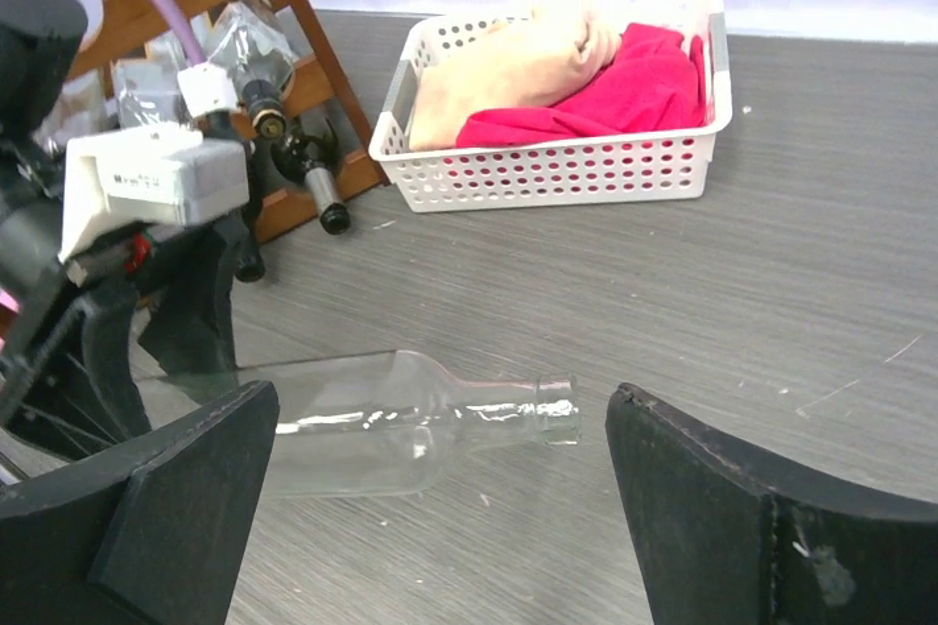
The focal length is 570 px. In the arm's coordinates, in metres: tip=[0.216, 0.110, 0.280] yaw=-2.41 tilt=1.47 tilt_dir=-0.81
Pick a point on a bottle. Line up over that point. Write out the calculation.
Bottle: pixel (383, 418)
Where the gripper would land: (563, 577)
Gap right in the image ≈ -0.052 m
Gap up in the image ≈ 0.036 m
Image right, in the arm's axes = (cos(yaw), sin(yaw)) = (cos(-2.41), sin(-2.41)) = (-0.744, -0.668)
Image up, in the arm's axes = (-sin(yaw), cos(yaw)) = (0.668, -0.744)
Move = gap right × image right + gap up × image up = -0.052 × (-0.744, -0.668) + 0.036 × (0.668, -0.744) = (0.063, 0.008) m
Target = tip + move = (0.216, 0.110) + (0.063, 0.008) = (0.279, 0.118) m
Distance to move = √(0.063² + 0.008²) = 0.064 m
Lined up already (within 0.02 m)? 0.064 ≥ 0.02, so no
